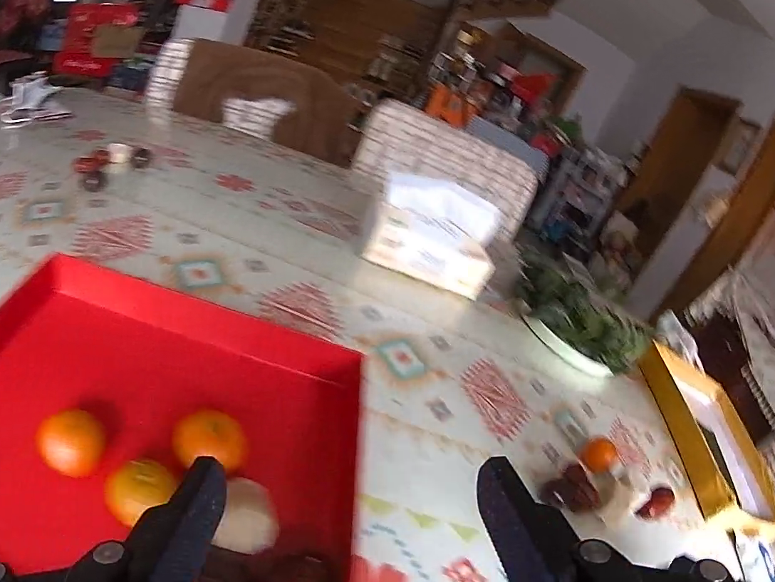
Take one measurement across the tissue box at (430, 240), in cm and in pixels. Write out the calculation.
Physical span ≈ 6.9 cm
Endpoints: (417, 278), (439, 219)
Apparent span = √((439 − 417)² + (278 − 219)²) = 63 px
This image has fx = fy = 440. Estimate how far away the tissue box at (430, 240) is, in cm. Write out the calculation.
Depth = focal length × physical span / apparent span = 440 × 6.9 / 63 = 48.2 cm
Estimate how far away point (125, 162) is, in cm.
44.9
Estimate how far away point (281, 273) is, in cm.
38.9
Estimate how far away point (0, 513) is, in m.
0.148
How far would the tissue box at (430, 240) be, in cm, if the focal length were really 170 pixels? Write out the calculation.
Depth = focal length × physical span / apparent span = 170 × 6.9 / 63 = 18.6 cm
